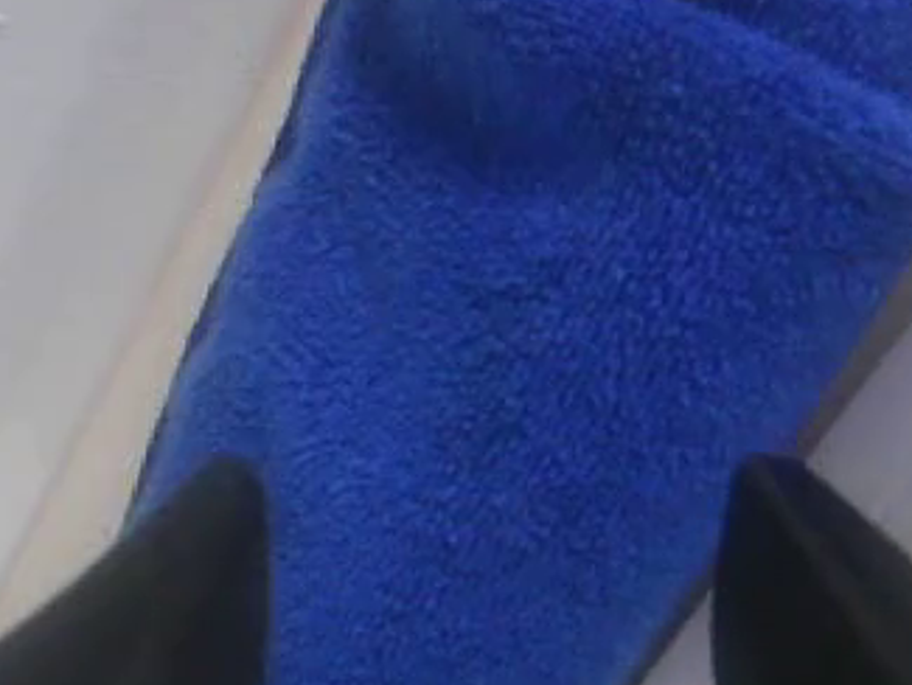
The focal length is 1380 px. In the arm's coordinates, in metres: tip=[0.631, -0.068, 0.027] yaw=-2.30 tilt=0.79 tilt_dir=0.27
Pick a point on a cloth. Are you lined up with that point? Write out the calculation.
Cloth: pixel (590, 206)
Spot straight below the gripper: (809, 544)
Error right in the picture ≈ -0.007 m
Error up in the picture ≈ 0.038 m
Picture right, in the arm's axes = (cos(yaw), sin(yaw)) = (cos(-2.30), sin(-2.30)) = (-0.666, -0.746)
Picture up, in the arm's axes = (-sin(yaw), cos(yaw)) = (0.746, -0.666)
Move = error right * picture right + error up * picture up = -0.007 * (-0.666, -0.746) + 0.038 * (0.746, -0.666) = (0.033, -0.020) m
Target = tip + move = (0.631, -0.068) + (0.033, -0.020) = (0.664, -0.088) m
Distance to move = sqrt(0.033^2 + (-0.020)^2) = 0.039 m
Lined up (within 0.02 m)? 0.039 >= 0.02, so no
